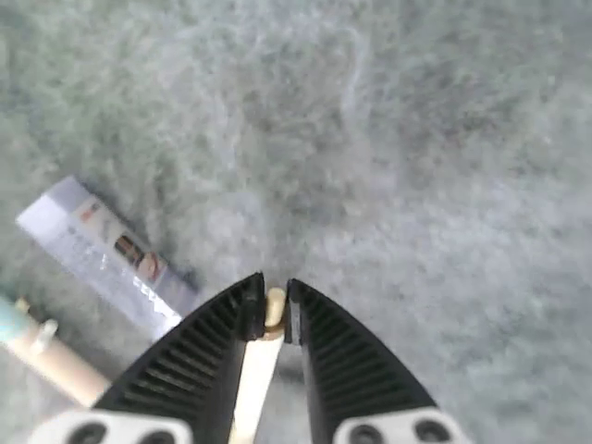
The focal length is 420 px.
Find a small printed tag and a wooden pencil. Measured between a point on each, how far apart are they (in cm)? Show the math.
Small printed tag: pixel (105, 240), depth: about 12.7 cm
Wooden pencil: pixel (268, 318), depth: about 12.7 cm
Difference in the image plane: about 5.5 cm
Depth difference = 12.7 - 12.7 = 0.0 cm
Straight-line distance = sqrt(difference in the image plane^2 + depth difference^2) = sqrt(5.5^2 + 0.0^2) = 5.5 cm
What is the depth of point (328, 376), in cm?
9.3
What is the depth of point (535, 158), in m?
0.127
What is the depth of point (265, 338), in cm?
12.6
